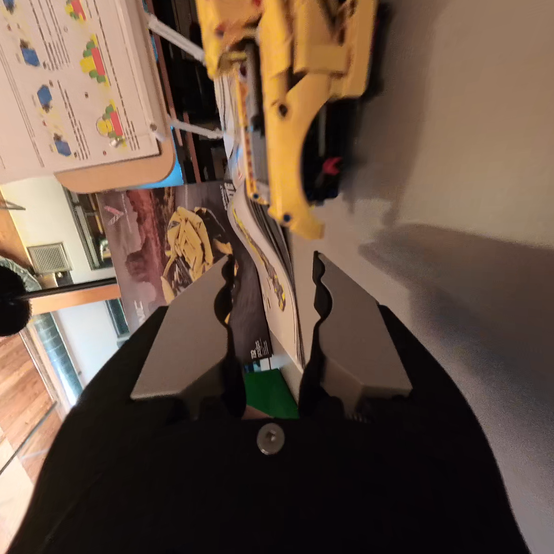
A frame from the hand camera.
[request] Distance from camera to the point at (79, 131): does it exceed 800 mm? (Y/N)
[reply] N
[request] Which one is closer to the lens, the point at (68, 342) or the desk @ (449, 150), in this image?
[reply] The desk @ (449, 150) is closest.
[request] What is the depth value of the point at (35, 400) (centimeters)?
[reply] That's 323.8 cm.
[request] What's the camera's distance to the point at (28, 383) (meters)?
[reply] The point at (28, 383) sits about 3.178 m away.
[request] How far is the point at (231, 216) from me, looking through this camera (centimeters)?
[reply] Close to 39.1 cm.
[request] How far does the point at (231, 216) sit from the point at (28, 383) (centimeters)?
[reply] About 461.4 cm, straight-line.
